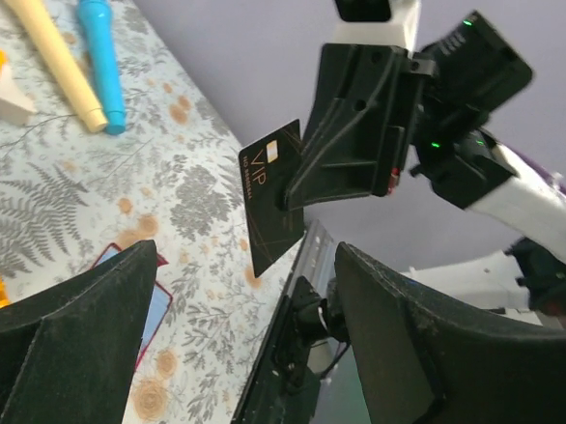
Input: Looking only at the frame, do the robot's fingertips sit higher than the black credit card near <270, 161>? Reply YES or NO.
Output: NO
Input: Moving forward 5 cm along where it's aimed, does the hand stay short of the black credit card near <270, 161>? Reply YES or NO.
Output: YES
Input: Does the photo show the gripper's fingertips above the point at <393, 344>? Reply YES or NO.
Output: YES
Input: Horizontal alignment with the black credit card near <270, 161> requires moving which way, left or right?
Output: Right
